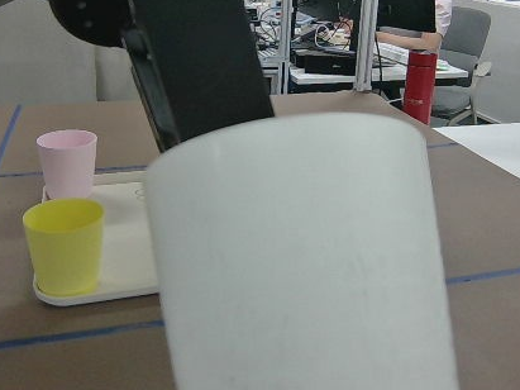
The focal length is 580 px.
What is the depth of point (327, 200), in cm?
11.5
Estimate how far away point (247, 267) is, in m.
0.115
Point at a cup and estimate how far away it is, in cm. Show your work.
Location: (61, 227)
Endpoints: (63, 199), (63, 295)
Apparent size = 295 - 199 = 96 px
Physical size ≈ 9.7 cm
Depth = focal length · physical size / apparent size = 580 · 9.7 / 96 = 58.6 cm
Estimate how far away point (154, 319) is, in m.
0.562
